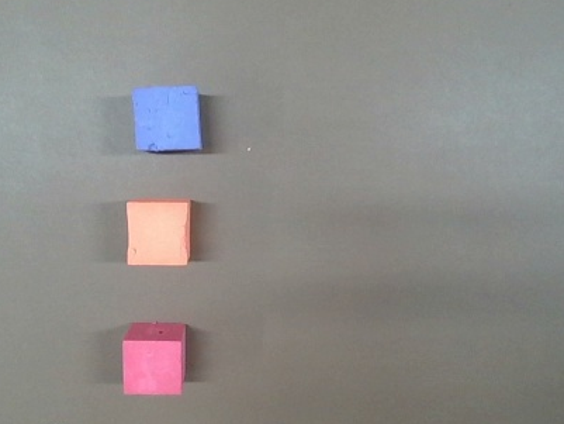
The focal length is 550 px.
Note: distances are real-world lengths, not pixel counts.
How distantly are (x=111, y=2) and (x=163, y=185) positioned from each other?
0.192 meters

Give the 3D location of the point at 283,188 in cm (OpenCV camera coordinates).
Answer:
(0.1, -2.5, 60.4)

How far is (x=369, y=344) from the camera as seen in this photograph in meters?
0.632

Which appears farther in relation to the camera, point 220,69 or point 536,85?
point 536,85

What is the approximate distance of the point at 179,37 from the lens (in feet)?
1.896

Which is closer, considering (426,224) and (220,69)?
(220,69)

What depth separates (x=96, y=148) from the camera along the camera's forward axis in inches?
22.79

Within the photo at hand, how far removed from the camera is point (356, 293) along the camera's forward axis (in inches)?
24.58

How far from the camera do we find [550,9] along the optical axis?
619 millimetres

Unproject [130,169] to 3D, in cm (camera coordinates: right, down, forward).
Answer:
(-16.3, -4.5, 58.5)

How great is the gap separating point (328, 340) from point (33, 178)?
0.371m

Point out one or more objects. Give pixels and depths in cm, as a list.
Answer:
- purple cube [165, 121]: 53.0 cm
- orange block [159, 234]: 53.4 cm
- pinkish-red cube [154, 359]: 54.9 cm

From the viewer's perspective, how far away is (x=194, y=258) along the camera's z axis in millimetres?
601

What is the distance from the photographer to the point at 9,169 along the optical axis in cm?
57.0

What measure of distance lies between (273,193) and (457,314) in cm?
26.1

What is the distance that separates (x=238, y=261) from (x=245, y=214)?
0.172 ft

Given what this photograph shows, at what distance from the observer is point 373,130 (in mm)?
609
